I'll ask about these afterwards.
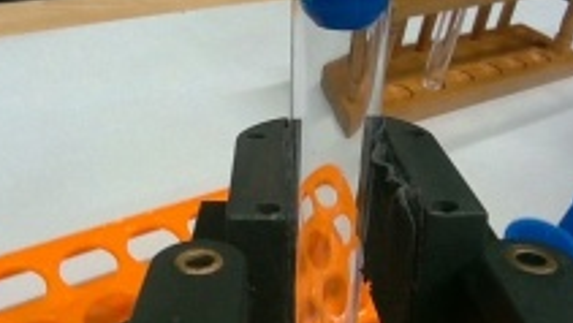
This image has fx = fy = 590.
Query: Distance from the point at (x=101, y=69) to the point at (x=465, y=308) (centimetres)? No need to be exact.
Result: 34cm
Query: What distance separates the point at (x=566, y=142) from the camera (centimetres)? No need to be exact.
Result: 39cm
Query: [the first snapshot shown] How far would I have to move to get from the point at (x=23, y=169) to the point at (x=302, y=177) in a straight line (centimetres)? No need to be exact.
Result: 25cm
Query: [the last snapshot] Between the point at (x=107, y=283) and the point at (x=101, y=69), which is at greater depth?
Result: The point at (x=101, y=69)
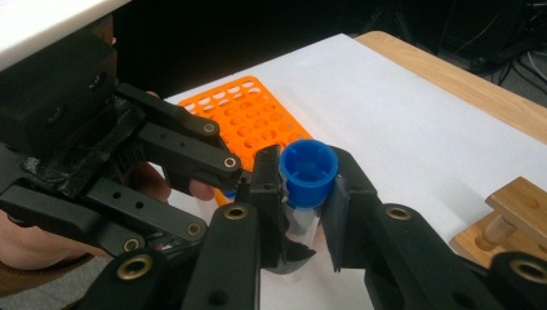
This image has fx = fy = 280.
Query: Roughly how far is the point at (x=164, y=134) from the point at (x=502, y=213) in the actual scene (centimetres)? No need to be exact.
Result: 23cm
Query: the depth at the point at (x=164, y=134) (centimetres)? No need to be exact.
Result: 13cm
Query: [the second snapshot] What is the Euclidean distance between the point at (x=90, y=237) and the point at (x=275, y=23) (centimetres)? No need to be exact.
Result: 125cm
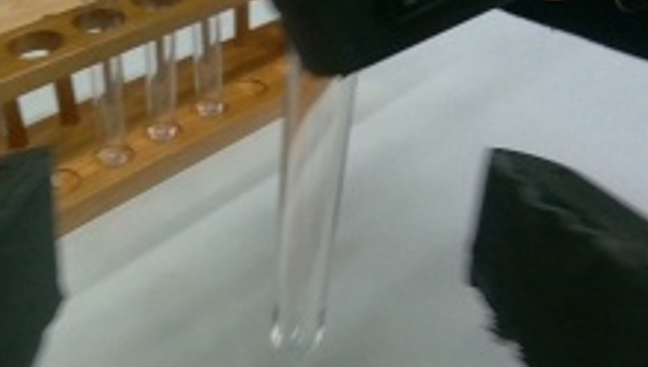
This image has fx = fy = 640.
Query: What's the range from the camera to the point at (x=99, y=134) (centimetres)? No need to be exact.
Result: 28cm
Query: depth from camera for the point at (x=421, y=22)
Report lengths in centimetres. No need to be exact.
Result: 11cm
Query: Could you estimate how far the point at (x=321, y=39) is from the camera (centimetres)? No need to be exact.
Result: 11cm
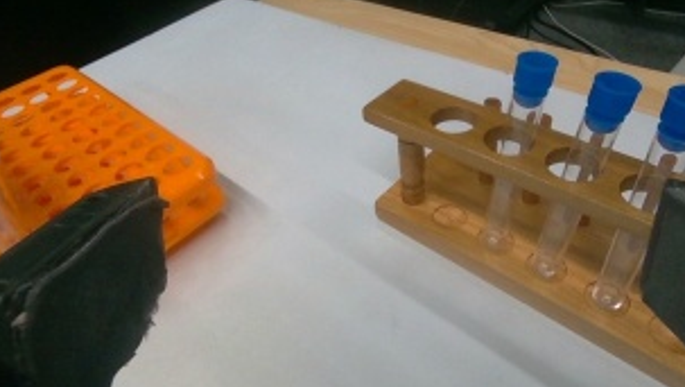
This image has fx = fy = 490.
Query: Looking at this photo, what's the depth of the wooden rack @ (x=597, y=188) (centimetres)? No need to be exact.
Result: 19cm
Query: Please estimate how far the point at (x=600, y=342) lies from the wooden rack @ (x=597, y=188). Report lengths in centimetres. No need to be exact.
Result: 8cm
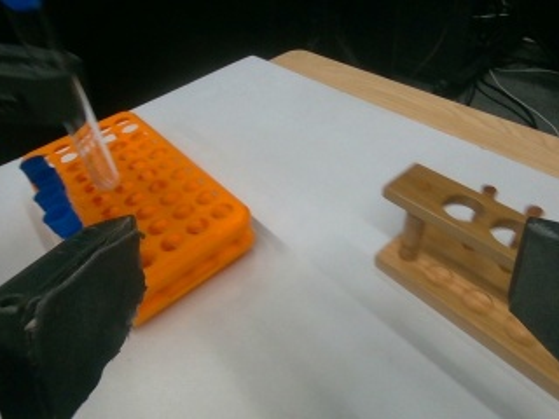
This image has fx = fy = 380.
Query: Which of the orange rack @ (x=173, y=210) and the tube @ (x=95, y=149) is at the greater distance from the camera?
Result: The orange rack
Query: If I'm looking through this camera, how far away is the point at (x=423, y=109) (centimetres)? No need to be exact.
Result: 49cm
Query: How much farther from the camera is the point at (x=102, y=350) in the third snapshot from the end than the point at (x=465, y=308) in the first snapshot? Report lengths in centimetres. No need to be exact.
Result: 15cm
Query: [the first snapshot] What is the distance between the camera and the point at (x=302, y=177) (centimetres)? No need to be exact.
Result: 8cm
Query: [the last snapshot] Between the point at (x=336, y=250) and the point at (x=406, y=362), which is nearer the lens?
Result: The point at (x=406, y=362)
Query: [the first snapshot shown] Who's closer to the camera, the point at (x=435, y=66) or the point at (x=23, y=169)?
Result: The point at (x=23, y=169)
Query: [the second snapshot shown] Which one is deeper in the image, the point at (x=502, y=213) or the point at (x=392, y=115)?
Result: The point at (x=392, y=115)
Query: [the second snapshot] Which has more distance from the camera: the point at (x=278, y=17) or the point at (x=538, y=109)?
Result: The point at (x=278, y=17)
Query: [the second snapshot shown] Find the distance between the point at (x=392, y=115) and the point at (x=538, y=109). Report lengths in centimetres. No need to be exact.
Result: 21cm
